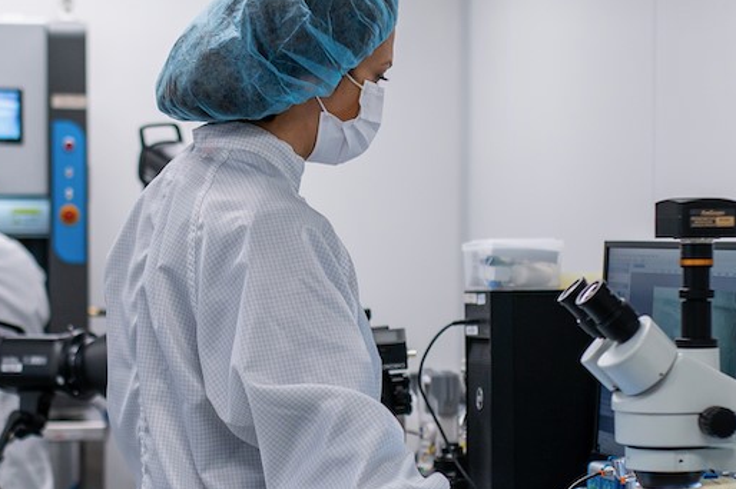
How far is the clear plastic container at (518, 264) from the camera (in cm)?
234.4
